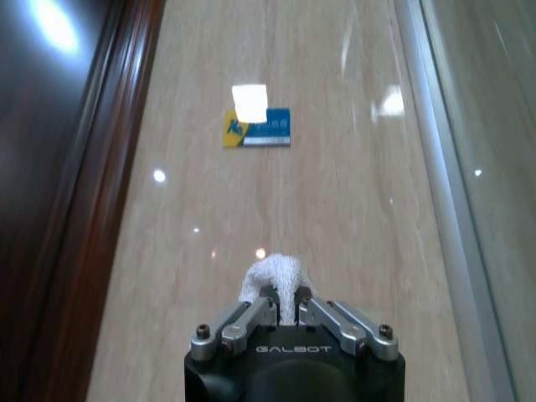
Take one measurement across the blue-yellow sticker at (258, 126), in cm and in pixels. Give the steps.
True size ≈ 12.6 cm
Opposite edges: (224, 128), (290, 126)
Apparent size = sqrt((290 - 224)^2 + (128 - 126)^2) = 66 px
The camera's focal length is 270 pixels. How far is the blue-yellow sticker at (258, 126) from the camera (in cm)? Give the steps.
Depth = focal length * true size / apparent size = 270 * 12.6 / 66 = 51.5 cm
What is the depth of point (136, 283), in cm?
42.6
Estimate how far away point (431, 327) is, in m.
0.39
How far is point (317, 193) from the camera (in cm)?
46.5
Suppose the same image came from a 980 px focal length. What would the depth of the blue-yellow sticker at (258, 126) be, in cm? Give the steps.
Depth = focal length * true size / apparent size = 980 * 12.6 / 66 = 187.1 cm
